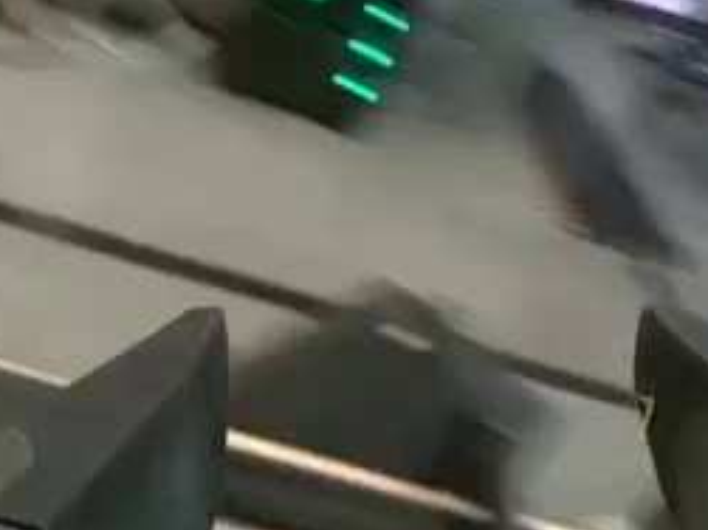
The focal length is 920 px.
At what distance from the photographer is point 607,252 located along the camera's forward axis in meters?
2.62

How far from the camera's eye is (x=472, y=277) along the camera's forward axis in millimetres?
2245

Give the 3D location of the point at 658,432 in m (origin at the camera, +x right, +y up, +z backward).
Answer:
(0.033, -0.018, -0.100)

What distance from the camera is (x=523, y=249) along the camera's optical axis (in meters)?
2.45

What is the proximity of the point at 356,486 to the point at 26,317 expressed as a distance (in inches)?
55.82

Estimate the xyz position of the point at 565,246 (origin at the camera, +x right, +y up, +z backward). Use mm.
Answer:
(588, 55, -2551)

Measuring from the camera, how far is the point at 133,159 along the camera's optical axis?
2164 millimetres

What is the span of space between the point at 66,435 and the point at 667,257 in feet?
9.06

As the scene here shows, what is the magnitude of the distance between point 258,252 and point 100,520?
197.6cm

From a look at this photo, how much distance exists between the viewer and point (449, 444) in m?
0.41

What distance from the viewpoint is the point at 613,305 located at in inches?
94.04

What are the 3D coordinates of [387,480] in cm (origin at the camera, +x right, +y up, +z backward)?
(1.4, -9.1, -39.5)

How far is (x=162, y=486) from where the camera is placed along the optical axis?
8.1cm

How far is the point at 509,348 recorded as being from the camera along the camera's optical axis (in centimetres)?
205.7

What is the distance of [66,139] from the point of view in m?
2.14
